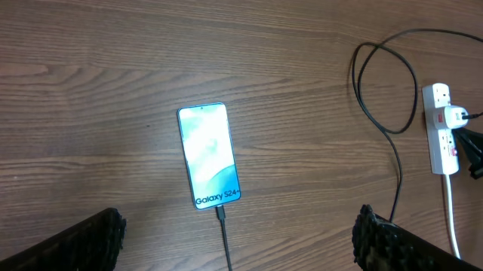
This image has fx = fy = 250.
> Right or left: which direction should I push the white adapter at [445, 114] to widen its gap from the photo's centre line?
right
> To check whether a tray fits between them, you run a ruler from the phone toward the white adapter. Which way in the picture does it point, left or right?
right
